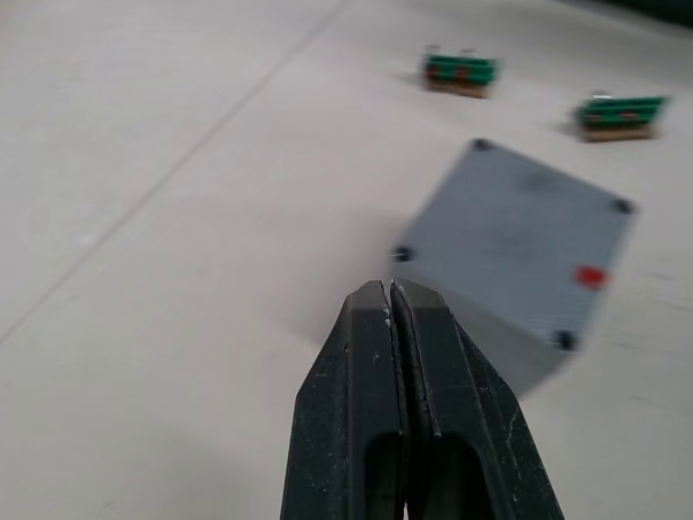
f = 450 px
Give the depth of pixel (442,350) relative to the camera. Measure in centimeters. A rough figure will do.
7 centimeters, roughly.
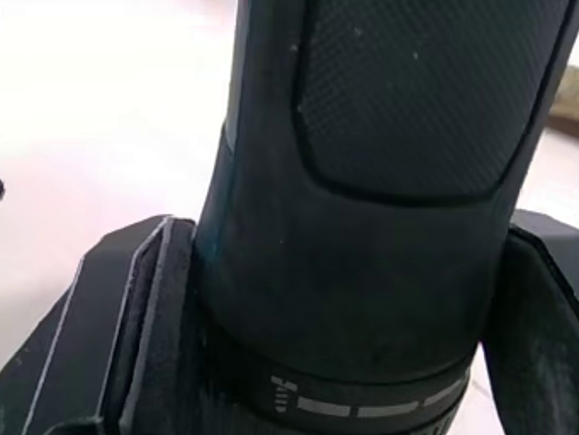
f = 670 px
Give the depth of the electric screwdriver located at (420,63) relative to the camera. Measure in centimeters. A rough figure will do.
6 centimeters, roughly.
